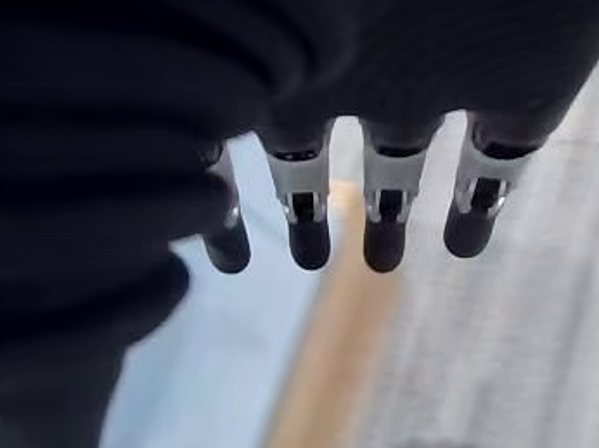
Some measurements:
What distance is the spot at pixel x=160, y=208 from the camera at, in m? 0.062 m
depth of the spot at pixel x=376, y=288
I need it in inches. 25.2 in
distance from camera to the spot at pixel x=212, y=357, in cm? 35.9 cm
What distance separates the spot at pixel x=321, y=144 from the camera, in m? 0.140 m
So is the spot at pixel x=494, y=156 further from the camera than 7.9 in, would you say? No
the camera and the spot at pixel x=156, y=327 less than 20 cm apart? Yes
